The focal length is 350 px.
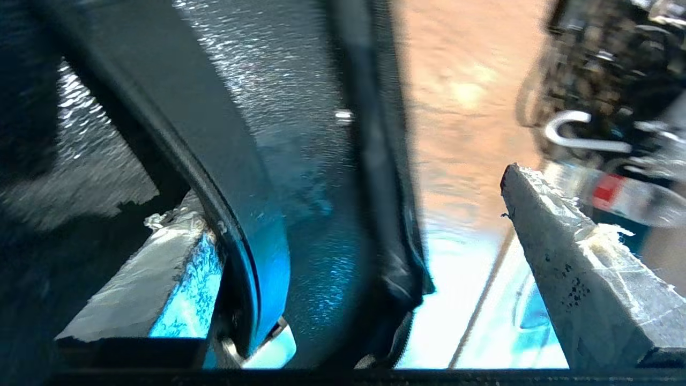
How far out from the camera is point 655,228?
2.006ft

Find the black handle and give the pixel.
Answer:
(177, 134)

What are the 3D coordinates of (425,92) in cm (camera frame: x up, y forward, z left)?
(10.2, 35.2, -8.2)

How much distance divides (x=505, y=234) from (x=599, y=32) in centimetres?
34.8

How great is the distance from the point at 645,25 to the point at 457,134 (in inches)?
15.15

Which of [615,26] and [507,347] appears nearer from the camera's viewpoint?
[615,26]

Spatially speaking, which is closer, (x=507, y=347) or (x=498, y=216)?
(x=498, y=216)

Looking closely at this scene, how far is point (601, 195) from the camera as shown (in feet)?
1.85

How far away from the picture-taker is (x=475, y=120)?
423 millimetres

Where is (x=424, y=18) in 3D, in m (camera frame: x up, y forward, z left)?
(0.160, 0.316, -0.073)

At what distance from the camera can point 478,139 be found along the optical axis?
0.44 meters

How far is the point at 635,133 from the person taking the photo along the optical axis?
0.49m

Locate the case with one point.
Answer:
[268,70]

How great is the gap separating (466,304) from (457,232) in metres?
0.17

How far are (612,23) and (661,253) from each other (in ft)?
1.33

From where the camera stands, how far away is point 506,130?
0.48m

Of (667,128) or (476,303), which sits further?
(476,303)

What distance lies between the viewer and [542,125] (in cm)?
53.3

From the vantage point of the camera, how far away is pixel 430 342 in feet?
1.79
